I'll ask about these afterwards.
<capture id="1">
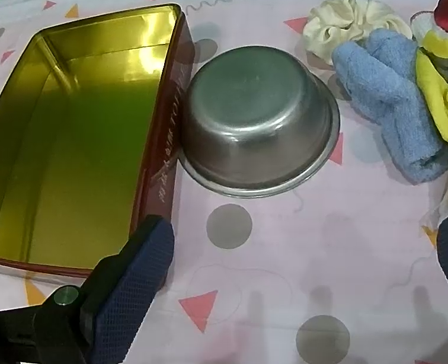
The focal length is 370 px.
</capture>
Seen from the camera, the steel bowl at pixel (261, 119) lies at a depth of 23.0 centimetres.
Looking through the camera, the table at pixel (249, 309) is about 21.4 centimetres away.
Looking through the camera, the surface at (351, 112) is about 26.4 centimetres away.
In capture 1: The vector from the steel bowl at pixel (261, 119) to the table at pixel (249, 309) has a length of 11.9 centimetres.
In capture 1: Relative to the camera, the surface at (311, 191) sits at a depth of 24.2 centimetres.
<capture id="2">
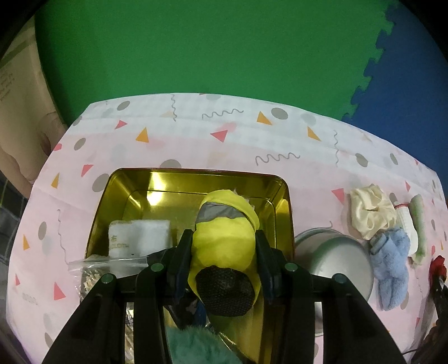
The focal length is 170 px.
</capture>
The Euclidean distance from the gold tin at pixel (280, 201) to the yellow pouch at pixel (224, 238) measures 7.8 centimetres.
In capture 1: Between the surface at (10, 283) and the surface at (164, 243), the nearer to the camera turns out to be the surface at (164, 243).
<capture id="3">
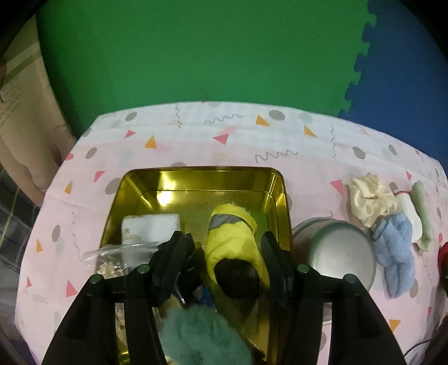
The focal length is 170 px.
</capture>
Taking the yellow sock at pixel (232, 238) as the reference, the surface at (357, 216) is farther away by 2.3 centimetres.
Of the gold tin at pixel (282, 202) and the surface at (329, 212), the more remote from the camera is the surface at (329, 212).
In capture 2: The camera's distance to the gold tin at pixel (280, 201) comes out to 15.2 centimetres.
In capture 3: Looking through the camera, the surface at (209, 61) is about 25.5 centimetres away.
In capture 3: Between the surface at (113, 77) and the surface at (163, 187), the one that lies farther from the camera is the surface at (113, 77).
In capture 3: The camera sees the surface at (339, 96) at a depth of 25.9 centimetres.
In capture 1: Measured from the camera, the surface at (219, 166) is 25.0 centimetres away.
